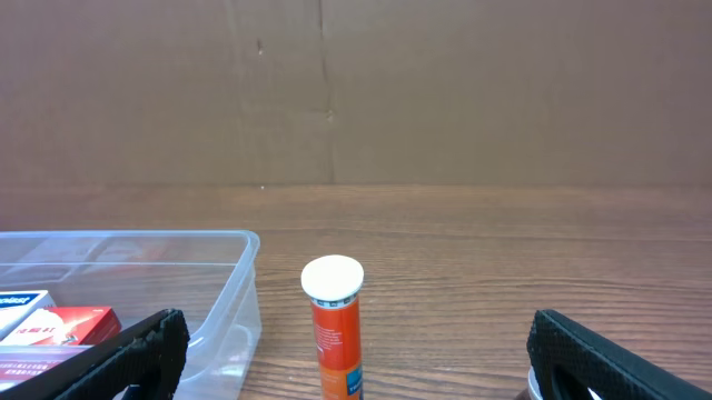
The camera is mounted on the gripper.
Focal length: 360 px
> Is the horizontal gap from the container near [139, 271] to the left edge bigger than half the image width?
No.
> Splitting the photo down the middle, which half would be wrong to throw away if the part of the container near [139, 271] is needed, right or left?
Left.
